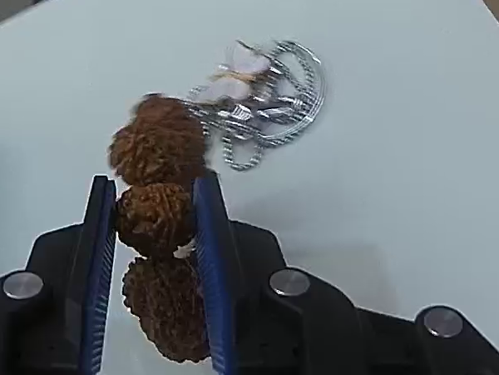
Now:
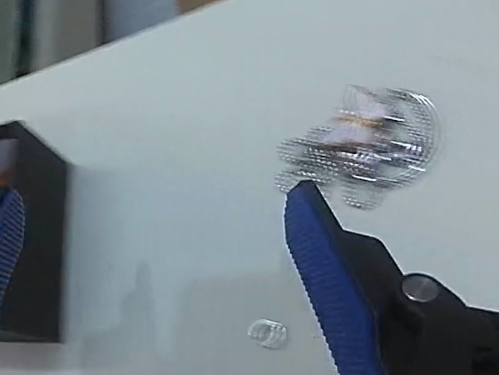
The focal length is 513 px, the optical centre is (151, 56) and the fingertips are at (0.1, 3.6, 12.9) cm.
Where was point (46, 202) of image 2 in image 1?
out of view
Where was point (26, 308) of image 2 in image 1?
out of view
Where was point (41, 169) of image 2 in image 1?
out of view
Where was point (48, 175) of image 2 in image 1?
out of view
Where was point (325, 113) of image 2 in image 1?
[207, 71]
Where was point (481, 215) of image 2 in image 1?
[377, 172]
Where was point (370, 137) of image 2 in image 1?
[249, 93]
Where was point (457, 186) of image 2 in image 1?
[343, 139]
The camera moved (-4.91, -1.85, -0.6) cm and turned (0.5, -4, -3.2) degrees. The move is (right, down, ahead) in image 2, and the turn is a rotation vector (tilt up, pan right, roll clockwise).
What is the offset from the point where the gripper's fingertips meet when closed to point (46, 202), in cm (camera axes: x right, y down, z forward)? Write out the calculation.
In image 1: out of view, so can't triangulate
Depth ≈ 28.1 cm
Right of the camera ≈ -6.0 cm
Down from the camera ≈ 8.3 cm
Offset = (right, down, depth) − fingertips = (-6.0, 8.3, 28.1) − (0.1, 3.6, 12.9) = (-6.1, 4.7, 15.2) cm
Would closing now pinch that exact spot? no
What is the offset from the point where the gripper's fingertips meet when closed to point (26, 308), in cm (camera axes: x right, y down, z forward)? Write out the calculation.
In image 1: out of view, so can't triangulate
Depth ≈ 23.2 cm
Right of the camera ≈ -6.4 cm
Down from the camera ≈ 12.7 cm
Offset = (right, down, depth) − fingertips = (-6.4, 12.7, 23.2) − (0.1, 3.6, 12.9) = (-6.5, 9.1, 10.3) cm
Would closing now pinch that exact spot? no
